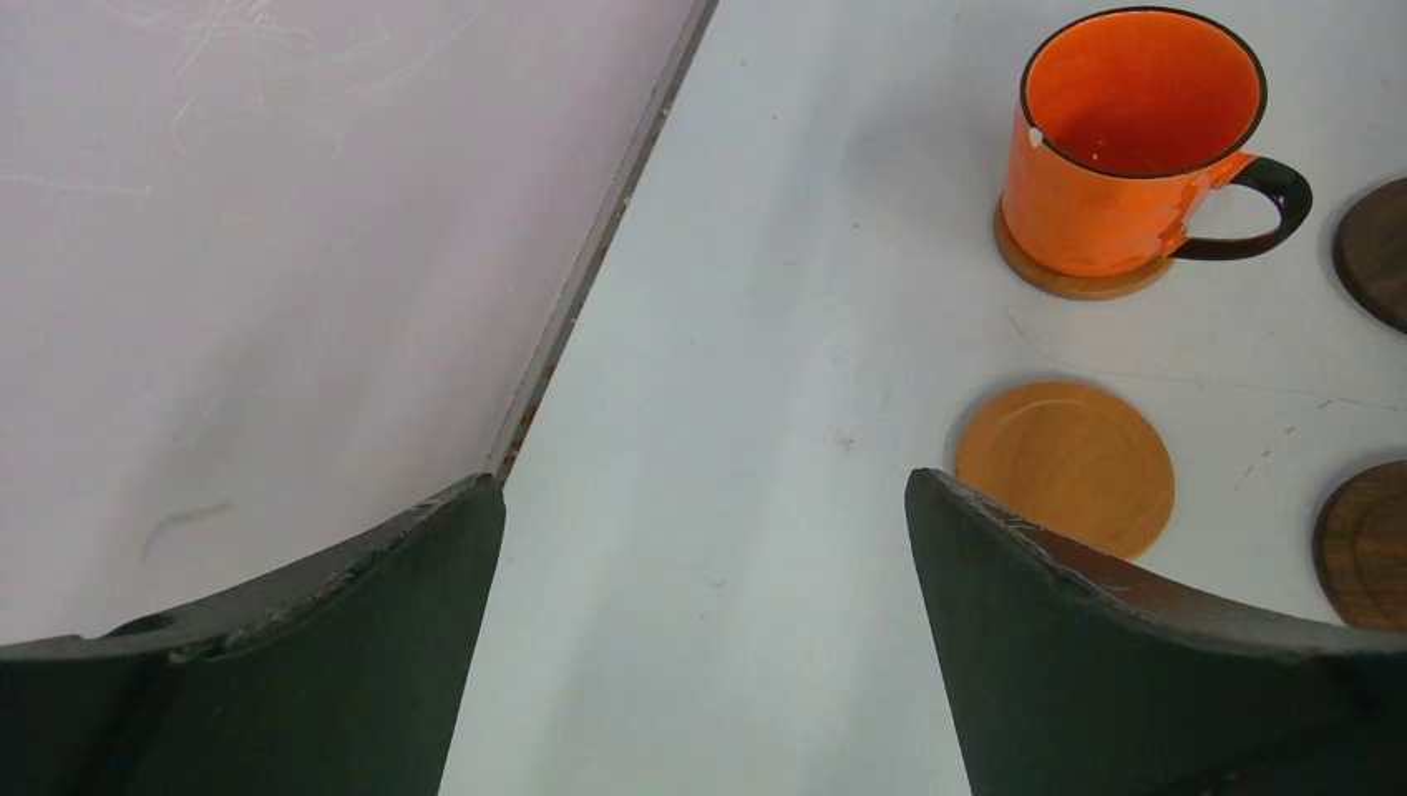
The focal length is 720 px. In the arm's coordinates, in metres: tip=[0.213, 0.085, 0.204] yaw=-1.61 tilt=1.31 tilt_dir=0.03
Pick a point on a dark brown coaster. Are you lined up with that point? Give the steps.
Dark brown coaster: at (1361, 531)
Where the gripper would land if it went straight down: (816, 616)
Offset right in the image ≈ 0.220 m
Offset up in the image ≈ 0.024 m
Image right, in the arm's axes = (cos(yaw), sin(yaw)) = (cos(-1.61), sin(-1.61)) = (-0.039, -0.999)
Image up, in the arm's axes = (-sin(yaw), cos(yaw)) = (0.999, -0.039)
Move = offset right × image right + offset up × image up = 0.220 × (-0.039, -0.999) + 0.024 × (0.999, -0.039) = (0.015, -0.221) m
Goal = tip + move = (0.213, 0.085) + (0.015, -0.221) = (0.228, -0.136) m
Distance to move = √(0.015² + (-0.221)²) = 0.222 m
Lined up (within 0.02 m)? 0.222 ≥ 0.02, so no
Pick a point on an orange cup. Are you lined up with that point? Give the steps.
Orange cup: at (1140, 111)
Where the gripper would land if it went straight down: (816, 616)
Offset right in the image ≈ 0.170 m
Offset up in the image ≈ 0.211 m
Image right, in the arm's axes = (cos(yaw), sin(yaw)) = (cos(-1.61), sin(-1.61)) = (-0.039, -0.999)
Image up, in the arm's axes = (-sin(yaw), cos(yaw)) = (0.999, -0.039)
Move = offset right × image right + offset up × image up = 0.170 × (-0.039, -0.999) + 0.211 × (0.999, -0.039) = (0.204, -0.178) m
Goal = tip + move = (0.213, 0.085) + (0.204, -0.178) = (0.417, -0.093) m
Distance to move = √(0.204² + (-0.178)²) = 0.271 m
Lined up (within 0.02 m)? 0.271 ≥ 0.02, so no
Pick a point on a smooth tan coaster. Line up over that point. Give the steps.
Smooth tan coaster: at (1062, 455)
Where the gripper would land if it went straight down: (816, 616)
Offset right in the image ≈ 0.116 m
Offset up in the image ≈ 0.065 m
Image right, in the arm's axes = (cos(yaw), sin(yaw)) = (cos(-1.61), sin(-1.61)) = (-0.039, -0.999)
Image up, in the arm's axes = (-sin(yaw), cos(yaw)) = (0.999, -0.039)
Move = offset right × image right + offset up × image up = 0.116 × (-0.039, -0.999) + 0.065 × (0.999, -0.039) = (0.060, -0.118) m
Goal = tip + move = (0.213, 0.085) + (0.060, -0.118) = (0.273, -0.033) m
Distance to move = √(0.060² + (-0.118)²) = 0.132 m
Lined up before moving (within 0.02 m)? 0.132 ≥ 0.02, so no
